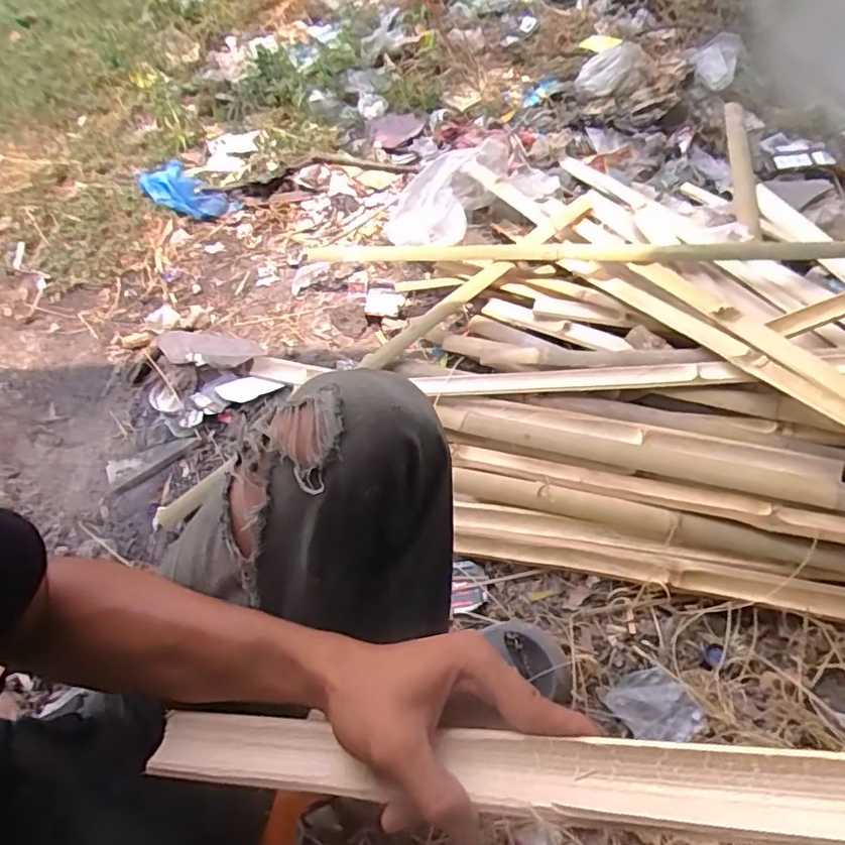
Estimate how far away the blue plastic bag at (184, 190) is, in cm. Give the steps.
Endpoints: (150, 171), (218, 217)
Physical size ≈ 18.8 cm
Size in the image = √((218 - 150)² + (217 - 171)²) = 82 px
Focal length ≈ 590 px
Distance from the camera = focal length × physical size / size in the image = 590 × 18.8 / 82 = 135.3 cm
